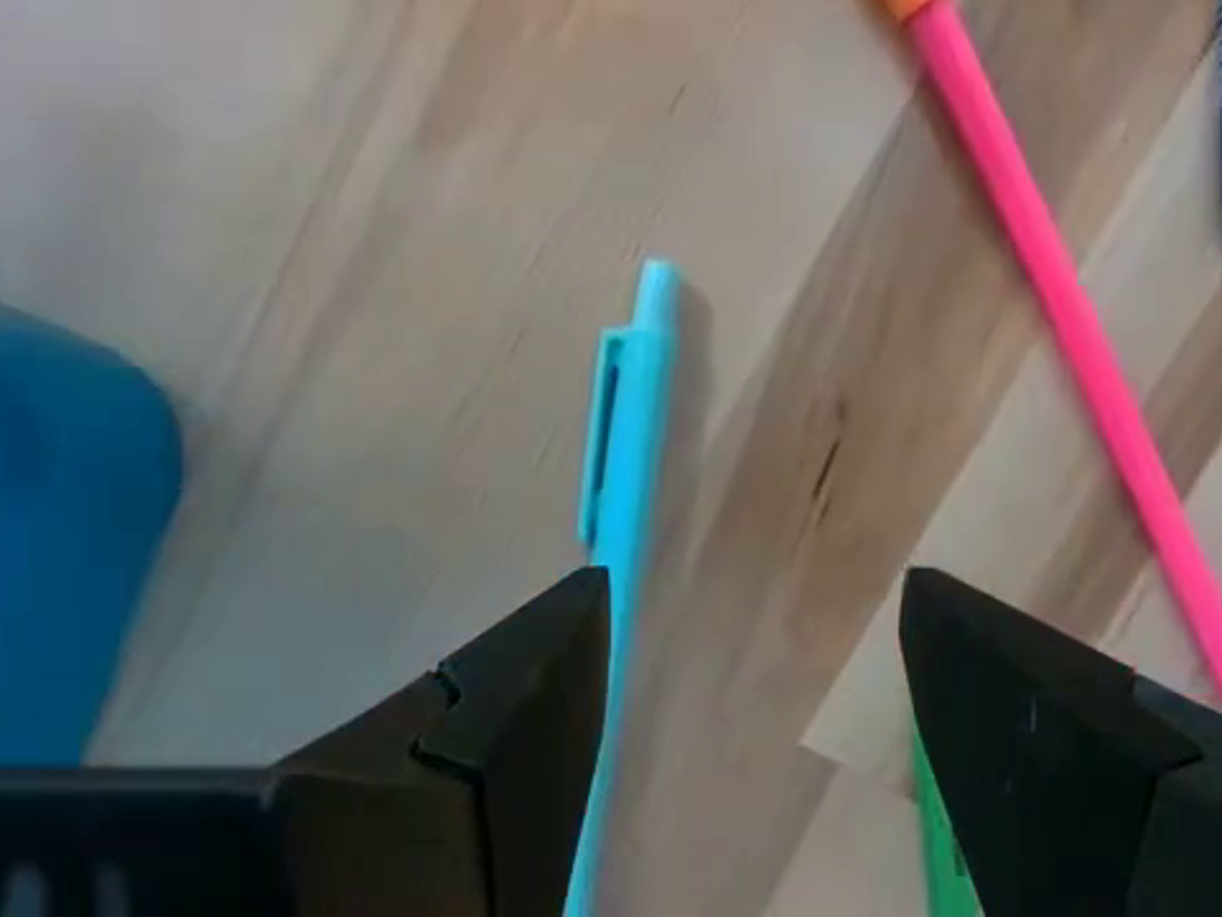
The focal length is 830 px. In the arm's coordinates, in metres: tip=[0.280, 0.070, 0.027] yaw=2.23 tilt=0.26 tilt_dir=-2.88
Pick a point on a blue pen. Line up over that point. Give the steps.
Blue pen: pixel (614, 510)
Going straight down, the gripper lands at: (729, 546)
Offset right in the picture ≈ -0.021 m
Offset up in the picture ≈ 0.007 m
Picture right, in the arm's axes = (cos(yaw), sin(yaw)) = (cos(2.23), sin(2.23)) = (-0.612, 0.790)
Picture up, in the arm's axes = (-sin(yaw), cos(yaw)) = (-0.790, -0.612)
Move = offset right × picture right + offset up × picture up = -0.021 × (-0.612, 0.790) + 0.007 × (-0.790, -0.612) = (0.007, -0.021) m
Target = tip + move = (0.280, 0.070) + (0.007, -0.021) = (0.287, 0.049) m
Distance to move = √(0.007² + (-0.021)²) = 0.022 m
Lined up already (within 0.02 m)? 0.022 ≥ 0.02, so no
